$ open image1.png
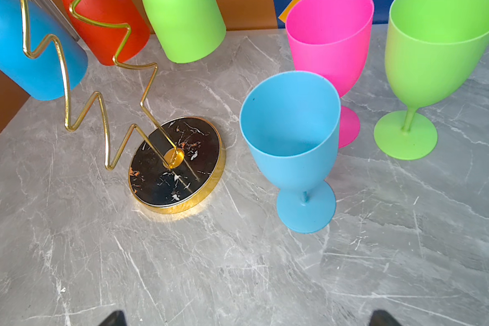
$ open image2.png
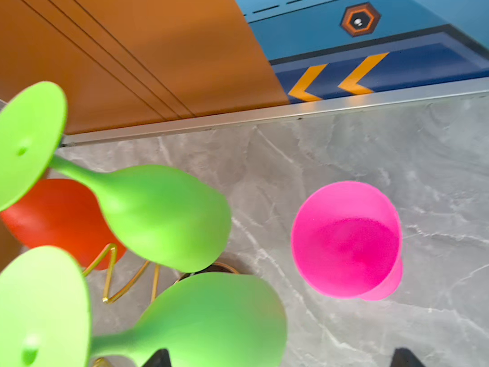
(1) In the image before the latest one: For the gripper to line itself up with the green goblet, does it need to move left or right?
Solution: Right
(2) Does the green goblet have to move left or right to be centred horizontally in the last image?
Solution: Right
